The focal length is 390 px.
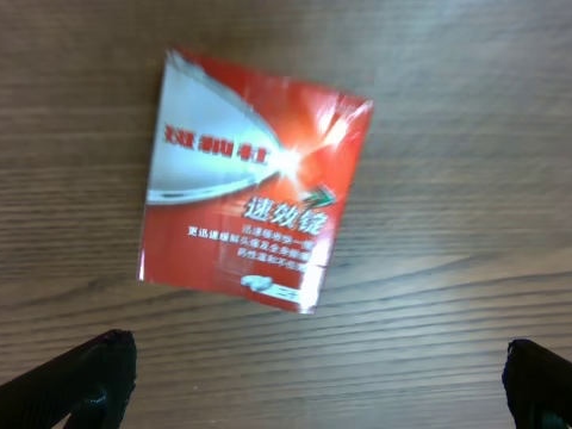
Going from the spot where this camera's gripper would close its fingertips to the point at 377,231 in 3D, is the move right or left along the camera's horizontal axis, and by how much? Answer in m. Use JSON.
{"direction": "right", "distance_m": 0.036}

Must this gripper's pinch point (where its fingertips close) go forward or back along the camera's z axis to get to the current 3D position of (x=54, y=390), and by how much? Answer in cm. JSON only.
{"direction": "back", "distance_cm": 2.4}

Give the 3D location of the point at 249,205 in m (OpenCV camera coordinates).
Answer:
(-0.013, -0.003, 0.145)

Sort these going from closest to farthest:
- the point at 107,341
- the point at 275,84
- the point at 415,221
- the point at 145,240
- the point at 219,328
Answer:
the point at 107,341 < the point at 275,84 < the point at 145,240 < the point at 415,221 < the point at 219,328

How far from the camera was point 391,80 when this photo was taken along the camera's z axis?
0.510ft

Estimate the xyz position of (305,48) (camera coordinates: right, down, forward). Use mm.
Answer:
(8, -66, 153)

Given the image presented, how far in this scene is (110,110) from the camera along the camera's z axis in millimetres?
165

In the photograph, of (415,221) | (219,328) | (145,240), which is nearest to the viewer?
(145,240)

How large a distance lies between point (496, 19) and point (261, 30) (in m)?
0.093

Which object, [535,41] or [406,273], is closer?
[535,41]

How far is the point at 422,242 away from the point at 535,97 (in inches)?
3.11

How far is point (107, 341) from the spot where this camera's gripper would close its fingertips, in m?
0.047

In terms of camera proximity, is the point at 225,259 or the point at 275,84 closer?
the point at 275,84

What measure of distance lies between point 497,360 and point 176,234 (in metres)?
0.180

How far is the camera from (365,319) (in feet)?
0.640

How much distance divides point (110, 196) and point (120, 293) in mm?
50

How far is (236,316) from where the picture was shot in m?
0.197

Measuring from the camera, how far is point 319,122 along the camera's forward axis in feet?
0.441

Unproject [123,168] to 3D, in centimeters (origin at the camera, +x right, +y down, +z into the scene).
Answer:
(-7.0, -2.0, 17.4)

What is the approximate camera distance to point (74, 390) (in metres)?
0.076

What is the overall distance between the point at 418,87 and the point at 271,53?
0.062 m

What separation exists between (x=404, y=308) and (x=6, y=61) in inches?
8.01

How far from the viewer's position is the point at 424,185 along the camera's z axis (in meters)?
0.170

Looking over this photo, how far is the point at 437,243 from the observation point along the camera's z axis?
0.588ft

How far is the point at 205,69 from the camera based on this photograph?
0.427 feet

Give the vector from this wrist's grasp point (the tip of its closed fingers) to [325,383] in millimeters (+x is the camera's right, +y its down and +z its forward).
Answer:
(15, 58, 115)

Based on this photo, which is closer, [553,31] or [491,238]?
[553,31]
